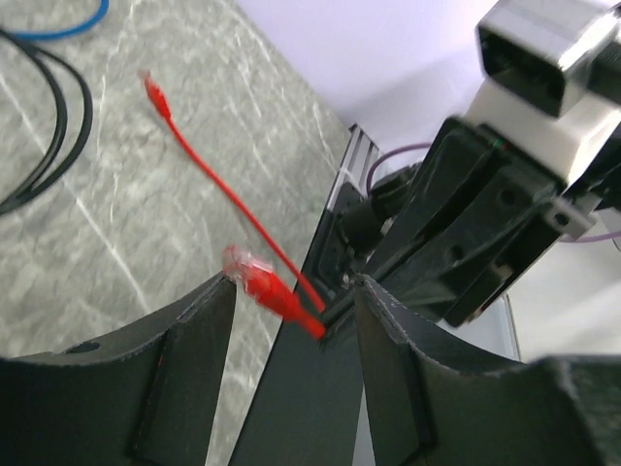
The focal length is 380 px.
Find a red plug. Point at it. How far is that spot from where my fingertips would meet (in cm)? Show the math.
Where the fingertips would meet: pixel (294, 280), depth ≈ 14.9 cm
Red plug: pixel (264, 285), depth ≈ 14.3 cm
Forward = object depth − fingertip depth = 14.3 − 14.9 = -0.6 cm
Right of the fingertips ≈ -1.1 cm
Down from the fingertips ≈ 0.1 cm
Total distance = √(forward² + right² + down²) = √((-0.6)² + (-1.1)² + 0.1²) = 1.3 cm
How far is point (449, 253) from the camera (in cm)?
17.4
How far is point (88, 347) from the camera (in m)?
0.075
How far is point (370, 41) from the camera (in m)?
0.610
